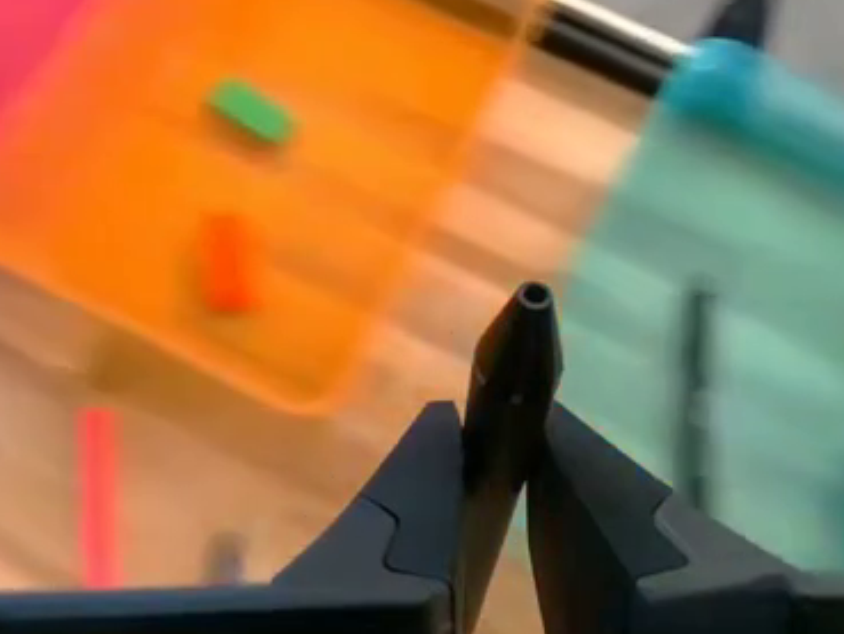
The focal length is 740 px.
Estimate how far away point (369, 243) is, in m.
0.387
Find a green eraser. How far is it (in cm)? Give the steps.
Pixel: (241, 101)
Edges: (216, 87), (288, 135)
Span in the image = sqrt((288 - 216)**2 + (135 - 87)**2) = 87 px
Real span ~ 4.9 cm
Depth = focal length * real span / span in the image = 740 * 4.9 / 87 = 41.7 cm
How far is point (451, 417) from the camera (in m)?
0.100
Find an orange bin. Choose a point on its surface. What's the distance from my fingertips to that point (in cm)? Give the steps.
Where the fingertips would meet: at (501, 435), depth ~ 10.9 cm
Orange bin: at (257, 1), depth ~ 42.3 cm
Ahead = object depth - fingertip depth = 42.3 - 10.9 = 31.4 cm
Right of the fingertips ~ -10.9 cm
Down from the fingertips ~ -19.5 cm
Total distance = sqrt(ahead**2 + right**2 + down**2) = sqrt(31.4**2 + (-10.9)**2 + (-19.5)**2) = 38.5 cm
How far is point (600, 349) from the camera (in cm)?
37.9
